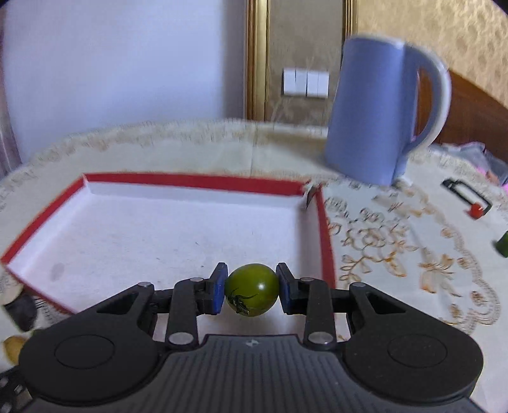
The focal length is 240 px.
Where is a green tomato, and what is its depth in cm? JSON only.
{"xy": [251, 288], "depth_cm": 12.3}
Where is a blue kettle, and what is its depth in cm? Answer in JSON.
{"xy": [371, 139], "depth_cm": 29.9}
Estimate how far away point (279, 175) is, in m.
0.343
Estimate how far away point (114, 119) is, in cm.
80.2
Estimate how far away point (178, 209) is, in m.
0.263
